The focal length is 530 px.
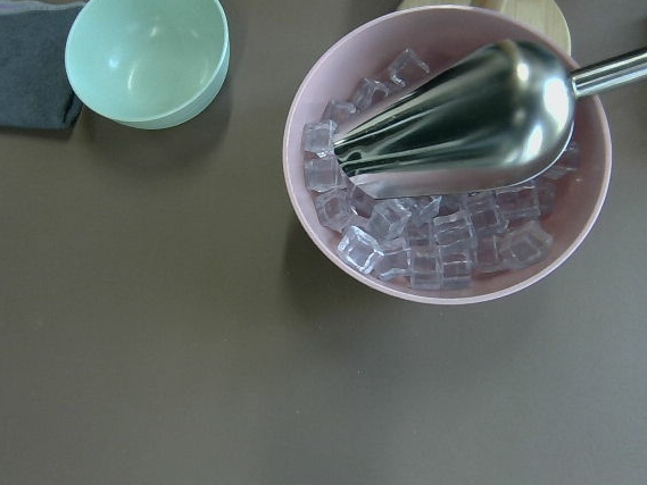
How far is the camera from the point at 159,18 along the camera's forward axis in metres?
0.457

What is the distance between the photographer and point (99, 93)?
42.8 cm

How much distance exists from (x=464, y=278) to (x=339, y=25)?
25.2 centimetres

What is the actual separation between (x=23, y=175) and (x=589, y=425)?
49.7 cm

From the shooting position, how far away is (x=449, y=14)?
35.3 centimetres

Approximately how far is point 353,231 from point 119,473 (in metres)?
0.257

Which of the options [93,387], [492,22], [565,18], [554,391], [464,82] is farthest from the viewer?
[565,18]

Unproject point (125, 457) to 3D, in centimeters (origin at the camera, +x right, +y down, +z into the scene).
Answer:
(-15.1, 16.4, 39.7)

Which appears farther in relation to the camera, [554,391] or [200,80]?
[200,80]

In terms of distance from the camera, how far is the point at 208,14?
0.430 m

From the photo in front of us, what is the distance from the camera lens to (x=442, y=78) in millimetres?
330

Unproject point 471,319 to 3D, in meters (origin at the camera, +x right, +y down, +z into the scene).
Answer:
(0.110, 0.058, 0.394)

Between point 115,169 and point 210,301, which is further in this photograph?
point 115,169

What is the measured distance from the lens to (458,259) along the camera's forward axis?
1.161 ft

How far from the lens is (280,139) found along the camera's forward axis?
0.443 meters

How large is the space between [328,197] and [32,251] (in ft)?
0.877

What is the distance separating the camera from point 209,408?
15.71 inches

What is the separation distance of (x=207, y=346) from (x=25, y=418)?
0.516 feet

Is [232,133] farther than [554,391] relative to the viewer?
Yes

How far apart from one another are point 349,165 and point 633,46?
27.1cm

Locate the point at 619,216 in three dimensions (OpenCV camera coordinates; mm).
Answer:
(222, -20, 400)

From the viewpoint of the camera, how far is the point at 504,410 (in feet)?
1.239

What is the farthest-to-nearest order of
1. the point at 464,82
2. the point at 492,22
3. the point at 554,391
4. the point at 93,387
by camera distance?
1. the point at 93,387
2. the point at 554,391
3. the point at 492,22
4. the point at 464,82
